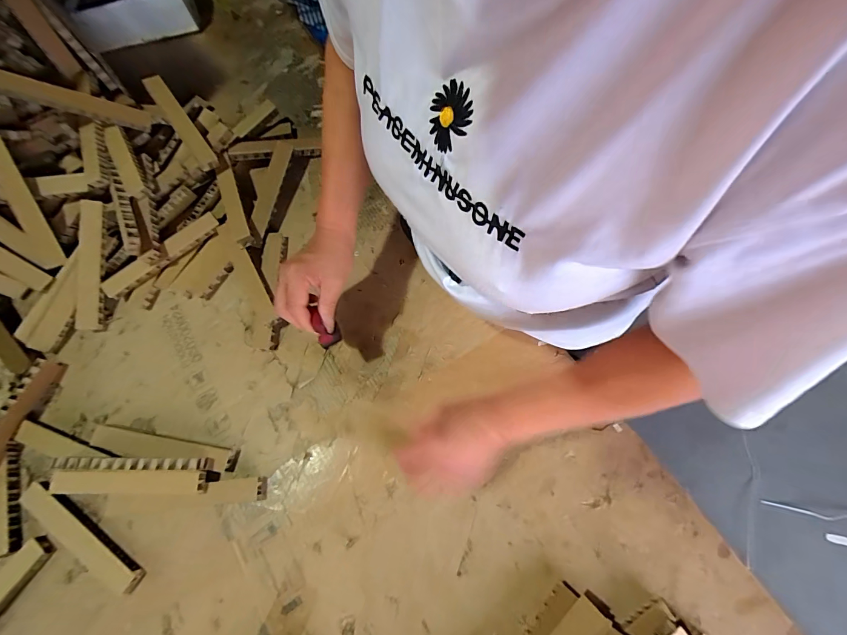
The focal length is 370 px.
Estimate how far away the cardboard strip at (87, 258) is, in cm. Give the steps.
Edge pixels: (90, 200), (88, 330)
Actual size ≈ 20.1 cm
Apparent size = √((90 - 88)² + (330 - 200)²) = 130 px
Distance = focal length · actual size / apparent size = 370 · 20.1 / 130 = 57.2 cm
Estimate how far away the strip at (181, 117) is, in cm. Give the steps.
Edge pixels: (148, 77), (215, 169)
Actual size ≈ 19.2 cm
Apparent size = √((215 - 148)² + (169 - 77)²) = 114 px
Distance = focal length · actual size / apparent size = 370 · 19.2 / 114 = 62.3 cm
